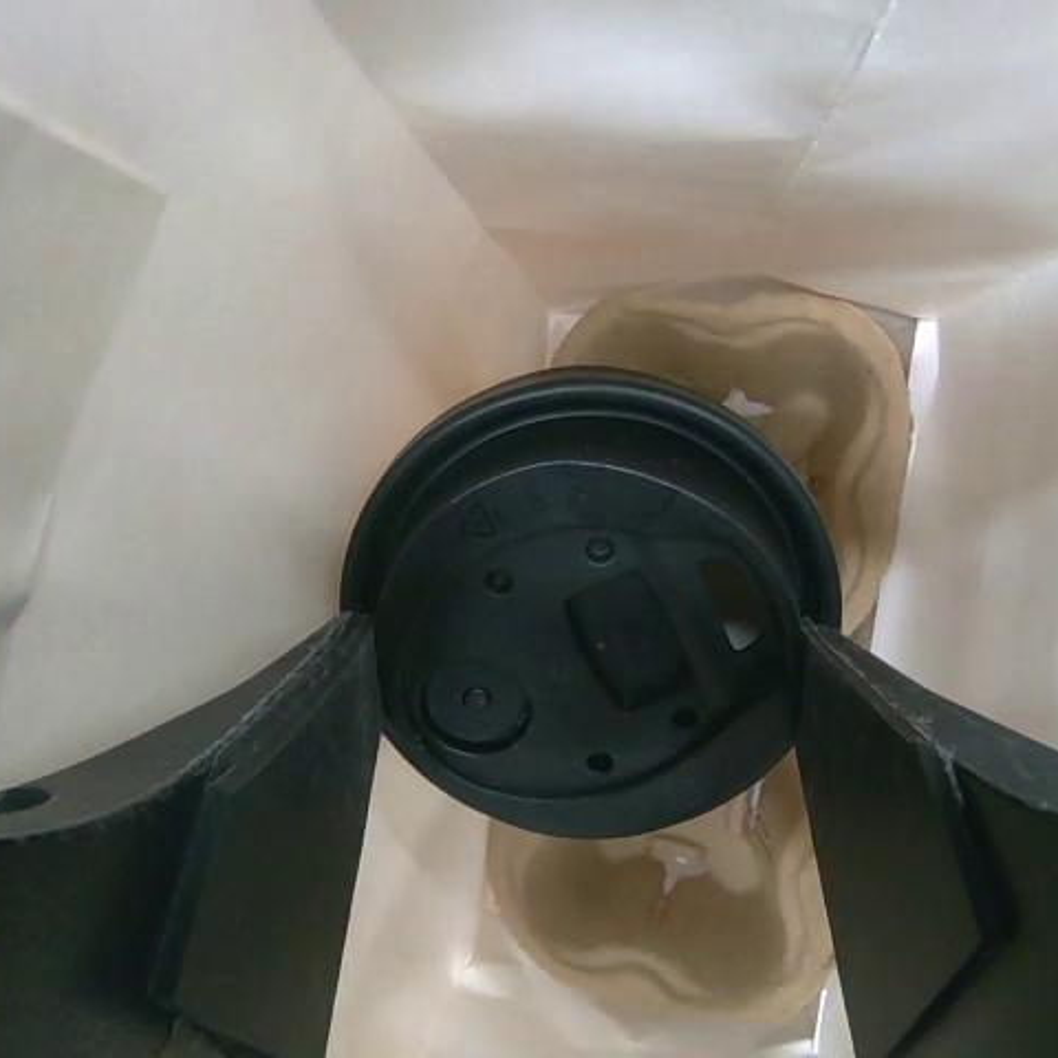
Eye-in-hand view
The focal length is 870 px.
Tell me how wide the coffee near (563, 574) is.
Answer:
Something like 3.0 inches.
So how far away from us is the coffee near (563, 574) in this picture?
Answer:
Maybe 5.4 inches.
